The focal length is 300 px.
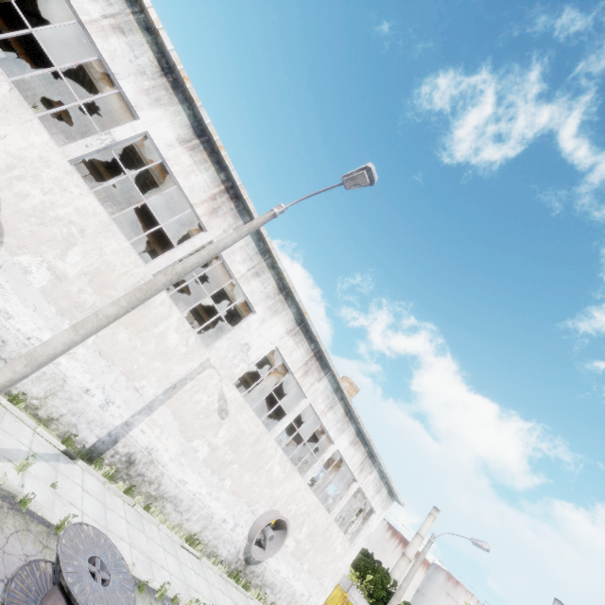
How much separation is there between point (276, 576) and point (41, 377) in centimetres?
1608

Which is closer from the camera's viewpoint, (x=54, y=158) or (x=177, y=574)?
(x=54, y=158)

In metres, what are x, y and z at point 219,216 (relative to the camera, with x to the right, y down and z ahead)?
(-3.29, -3.40, 12.02)

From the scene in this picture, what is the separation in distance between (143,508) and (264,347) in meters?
7.64

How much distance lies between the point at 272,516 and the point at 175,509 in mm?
5081

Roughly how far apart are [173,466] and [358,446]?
11.4 meters

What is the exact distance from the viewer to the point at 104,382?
34.6 ft

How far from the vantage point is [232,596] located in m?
13.2

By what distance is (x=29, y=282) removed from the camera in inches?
356

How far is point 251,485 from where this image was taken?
14812 millimetres

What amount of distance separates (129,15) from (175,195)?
5878 millimetres

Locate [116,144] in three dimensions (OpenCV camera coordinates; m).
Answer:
(-6.08, -5.18, 9.90)

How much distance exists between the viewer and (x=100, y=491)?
985 cm

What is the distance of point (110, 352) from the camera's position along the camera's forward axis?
34.5ft

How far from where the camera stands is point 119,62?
9.52 meters

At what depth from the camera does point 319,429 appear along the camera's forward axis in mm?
21047

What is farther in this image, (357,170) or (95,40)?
(95,40)

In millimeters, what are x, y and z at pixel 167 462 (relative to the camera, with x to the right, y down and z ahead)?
(-5452, 6485, 12242)

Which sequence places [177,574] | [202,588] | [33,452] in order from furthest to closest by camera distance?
[202,588]
[177,574]
[33,452]

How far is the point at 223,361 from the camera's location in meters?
13.0

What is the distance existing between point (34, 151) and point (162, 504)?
12.9 meters

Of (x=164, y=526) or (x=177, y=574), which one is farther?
(x=164, y=526)

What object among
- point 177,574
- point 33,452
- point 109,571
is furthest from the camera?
point 177,574
